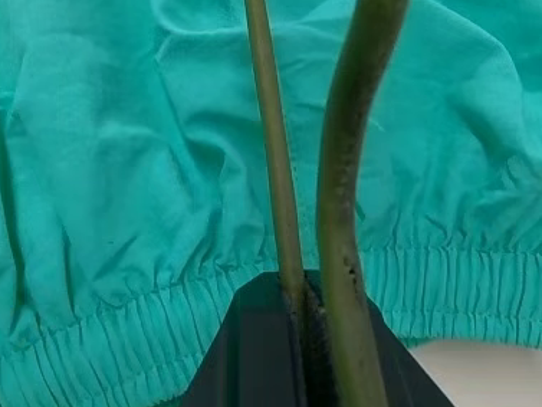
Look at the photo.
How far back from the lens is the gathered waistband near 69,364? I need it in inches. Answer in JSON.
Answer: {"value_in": 3.8}
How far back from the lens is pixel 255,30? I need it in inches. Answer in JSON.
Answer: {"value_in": 4.2}
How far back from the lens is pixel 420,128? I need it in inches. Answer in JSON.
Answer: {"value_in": 5.1}
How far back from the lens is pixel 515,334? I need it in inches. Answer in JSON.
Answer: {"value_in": 4.9}
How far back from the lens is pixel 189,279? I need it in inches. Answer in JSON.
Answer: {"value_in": 4.2}
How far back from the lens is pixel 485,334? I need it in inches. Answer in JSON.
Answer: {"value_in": 4.9}
